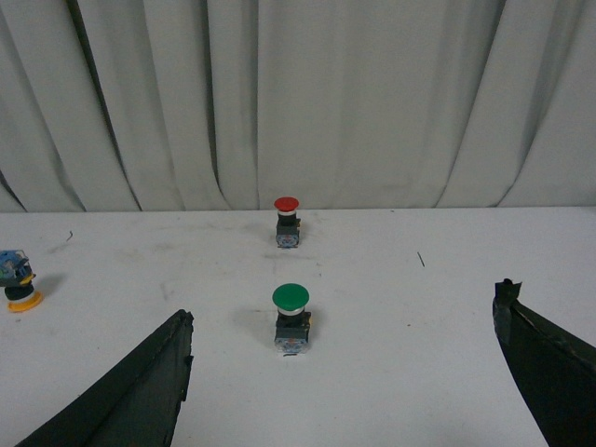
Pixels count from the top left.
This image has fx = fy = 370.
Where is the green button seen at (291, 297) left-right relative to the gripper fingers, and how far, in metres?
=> Left 0.017 m
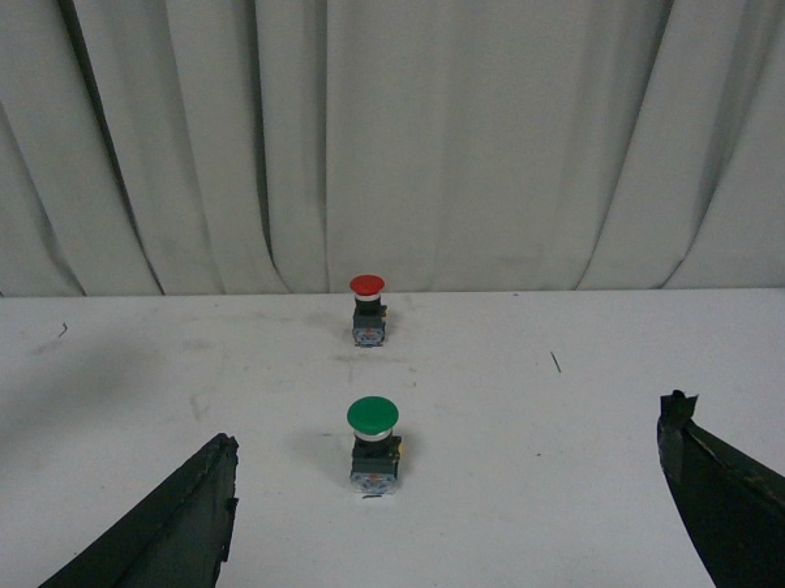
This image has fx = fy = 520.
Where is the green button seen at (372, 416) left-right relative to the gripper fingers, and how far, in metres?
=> Left 0.018 m
